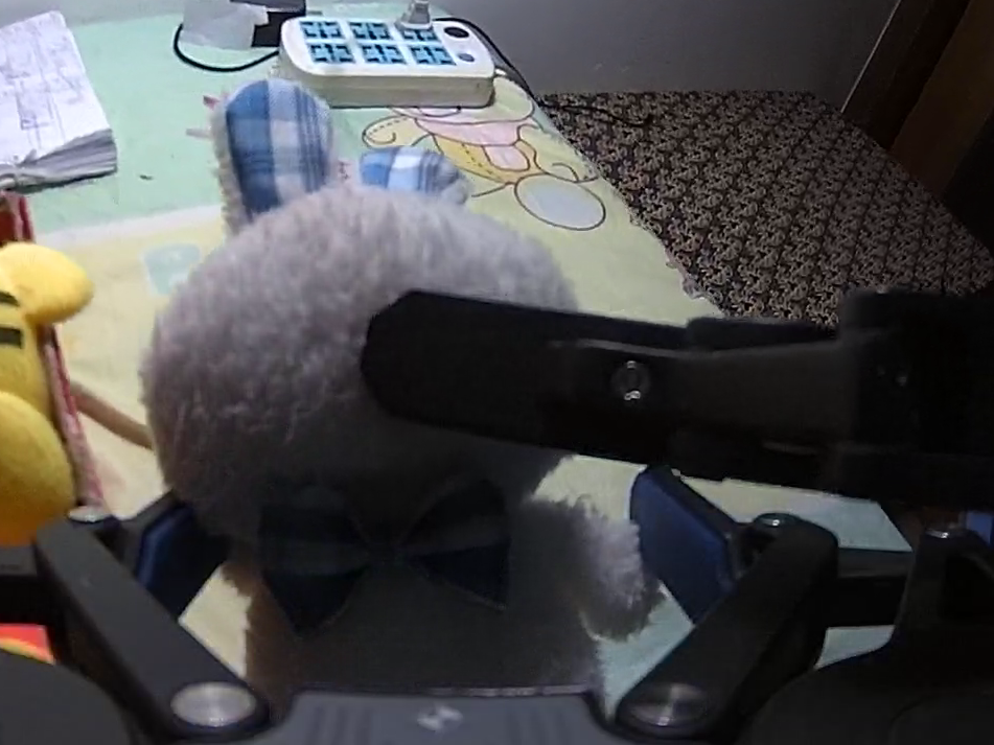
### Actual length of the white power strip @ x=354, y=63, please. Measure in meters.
about 0.170m

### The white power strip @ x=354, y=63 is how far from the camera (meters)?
about 0.566m

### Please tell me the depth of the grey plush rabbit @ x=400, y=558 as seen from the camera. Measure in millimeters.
about 117mm

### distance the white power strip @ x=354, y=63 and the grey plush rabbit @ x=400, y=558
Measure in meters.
about 0.501m

